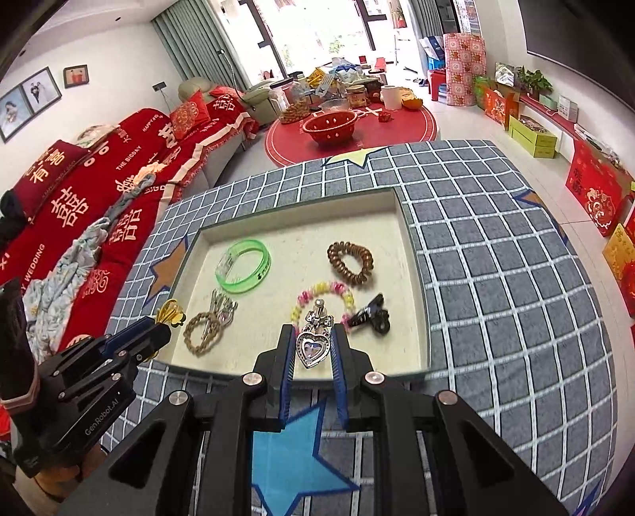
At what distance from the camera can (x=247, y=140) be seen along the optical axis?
2.04 metres

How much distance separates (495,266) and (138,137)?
2.25 meters

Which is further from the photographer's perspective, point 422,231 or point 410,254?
point 422,231

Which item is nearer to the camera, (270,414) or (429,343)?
(270,414)

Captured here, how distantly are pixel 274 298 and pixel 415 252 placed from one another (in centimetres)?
15.2

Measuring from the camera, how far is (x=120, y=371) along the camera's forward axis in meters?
0.11

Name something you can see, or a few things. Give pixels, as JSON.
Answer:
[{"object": "braided brown bracelet", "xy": [201, 332]}, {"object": "silver heart pendant", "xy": [314, 347]}]

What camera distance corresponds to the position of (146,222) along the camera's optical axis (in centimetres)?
91.2

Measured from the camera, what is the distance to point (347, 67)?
0.93 m

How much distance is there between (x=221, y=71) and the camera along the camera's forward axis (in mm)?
2175

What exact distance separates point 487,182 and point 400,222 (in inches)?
6.77

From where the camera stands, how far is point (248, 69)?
2362 mm

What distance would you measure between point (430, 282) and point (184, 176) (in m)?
1.34

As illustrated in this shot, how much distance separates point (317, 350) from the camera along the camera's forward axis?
0.13 meters

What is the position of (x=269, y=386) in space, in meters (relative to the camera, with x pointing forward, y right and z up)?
(0.074, -0.014, -0.038)

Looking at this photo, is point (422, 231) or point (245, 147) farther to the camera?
point (245, 147)

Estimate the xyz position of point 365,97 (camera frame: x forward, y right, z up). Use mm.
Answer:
(836, 234, 746)

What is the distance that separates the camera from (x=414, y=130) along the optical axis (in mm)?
628
